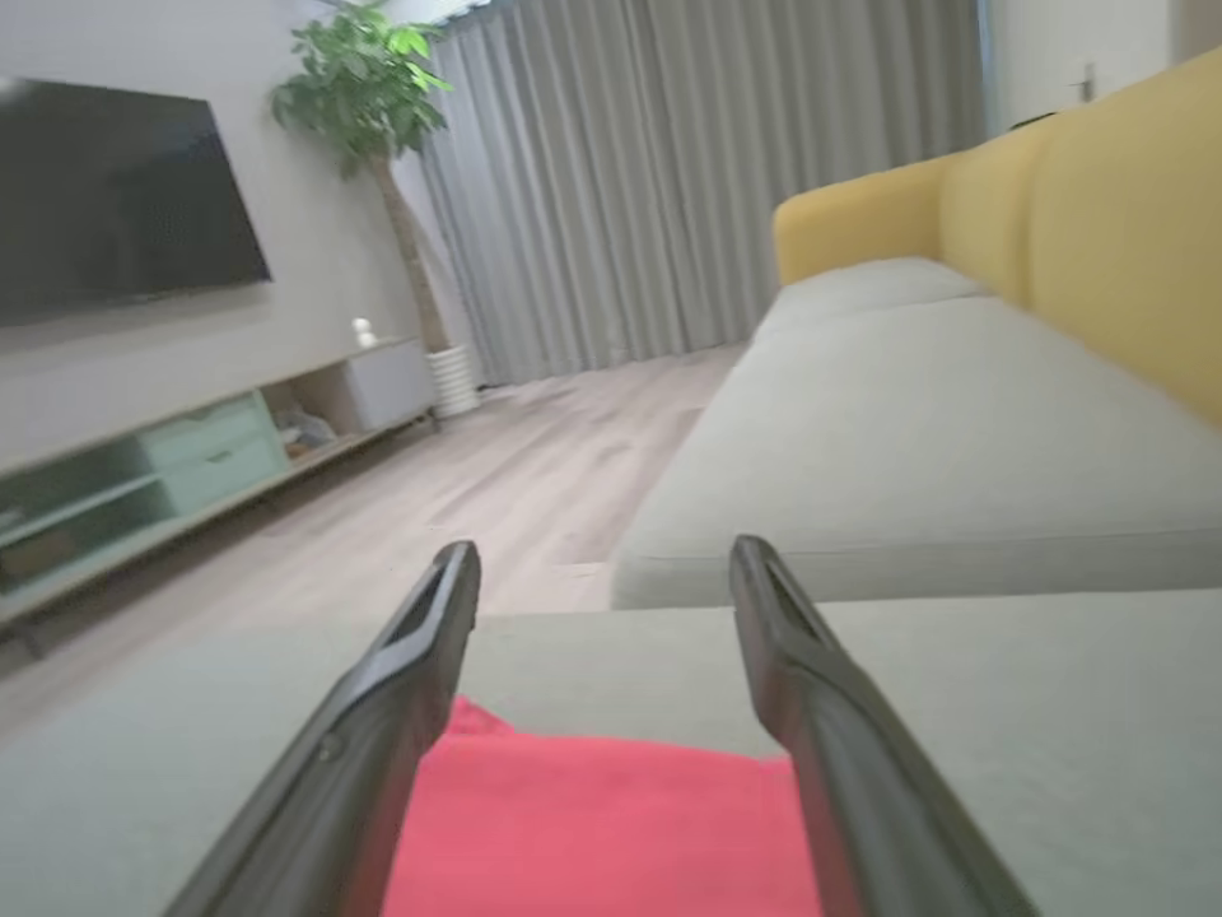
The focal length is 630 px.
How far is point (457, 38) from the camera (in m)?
3.238
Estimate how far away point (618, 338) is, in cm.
358.8
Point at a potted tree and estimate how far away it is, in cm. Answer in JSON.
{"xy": [360, 88], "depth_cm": 269.2}
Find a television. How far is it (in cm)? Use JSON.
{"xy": [50, 192], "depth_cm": 182.5}
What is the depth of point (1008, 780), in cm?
22.5
